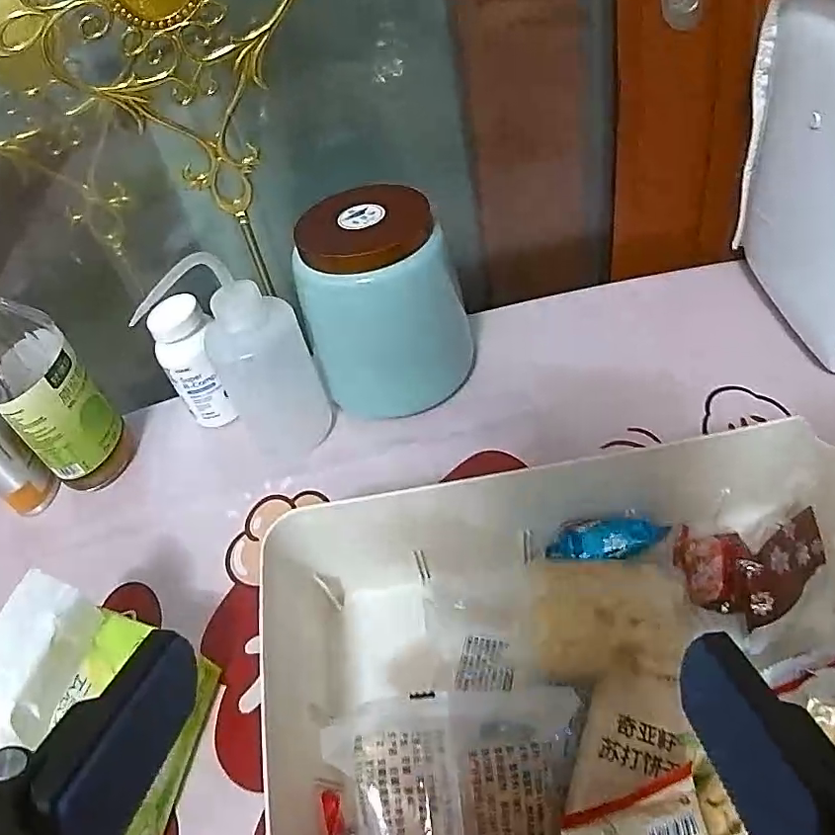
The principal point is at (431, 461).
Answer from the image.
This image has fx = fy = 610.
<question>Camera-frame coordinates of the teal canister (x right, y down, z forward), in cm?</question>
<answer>[-3.4, -11.3, 34.0]</answer>
